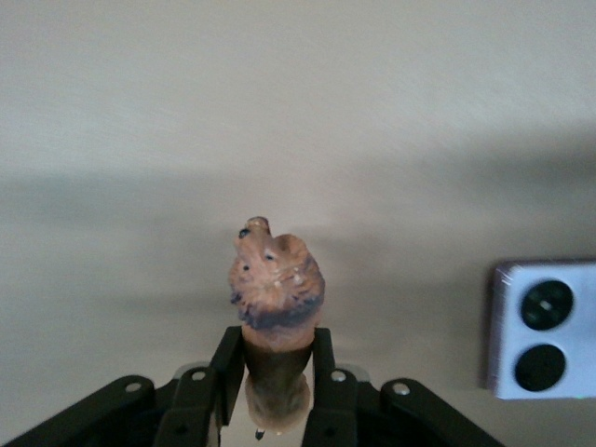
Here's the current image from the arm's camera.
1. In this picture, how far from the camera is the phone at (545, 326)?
Roughly 20.9 cm
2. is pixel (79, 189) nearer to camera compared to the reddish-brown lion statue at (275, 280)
No
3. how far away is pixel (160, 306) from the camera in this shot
Roughly 22.2 cm
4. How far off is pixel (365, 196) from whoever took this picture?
Roughly 21.0 cm
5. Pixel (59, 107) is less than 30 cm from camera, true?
Yes
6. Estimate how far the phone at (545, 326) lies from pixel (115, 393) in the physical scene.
Roughly 22.4 cm
